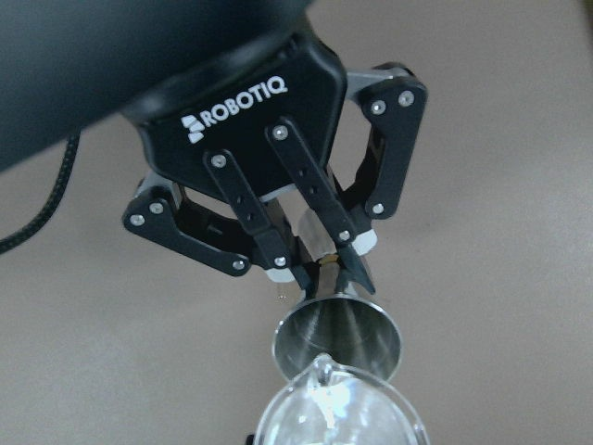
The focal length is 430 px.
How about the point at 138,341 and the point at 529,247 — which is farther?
the point at 138,341

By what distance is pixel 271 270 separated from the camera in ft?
0.635

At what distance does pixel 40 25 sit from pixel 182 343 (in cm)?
32.0

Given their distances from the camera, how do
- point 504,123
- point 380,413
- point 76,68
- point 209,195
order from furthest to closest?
point 504,123, point 209,195, point 380,413, point 76,68

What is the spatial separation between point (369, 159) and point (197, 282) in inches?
8.73

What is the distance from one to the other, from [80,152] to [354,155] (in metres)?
0.223

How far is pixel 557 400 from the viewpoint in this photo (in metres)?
0.332

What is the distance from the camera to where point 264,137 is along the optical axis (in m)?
0.150

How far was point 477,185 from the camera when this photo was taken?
32.2cm

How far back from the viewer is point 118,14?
7.3cm

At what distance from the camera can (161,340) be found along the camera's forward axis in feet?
1.179

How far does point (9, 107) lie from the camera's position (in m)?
0.081

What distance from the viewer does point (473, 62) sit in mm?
314

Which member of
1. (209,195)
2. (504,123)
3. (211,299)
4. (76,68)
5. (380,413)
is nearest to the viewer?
(76,68)

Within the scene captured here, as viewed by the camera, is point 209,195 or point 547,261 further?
point 547,261

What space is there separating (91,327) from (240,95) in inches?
11.94

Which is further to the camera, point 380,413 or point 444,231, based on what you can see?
point 444,231

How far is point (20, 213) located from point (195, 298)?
0.542ft

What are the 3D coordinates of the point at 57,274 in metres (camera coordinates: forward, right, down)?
(0.363, -0.203, 0.046)

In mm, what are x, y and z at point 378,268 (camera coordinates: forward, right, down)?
(336, 63, 37)

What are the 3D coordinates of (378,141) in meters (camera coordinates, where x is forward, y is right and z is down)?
(0.161, 0.030, -0.030)

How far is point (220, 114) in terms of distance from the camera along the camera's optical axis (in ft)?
0.474

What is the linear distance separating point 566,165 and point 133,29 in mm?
330
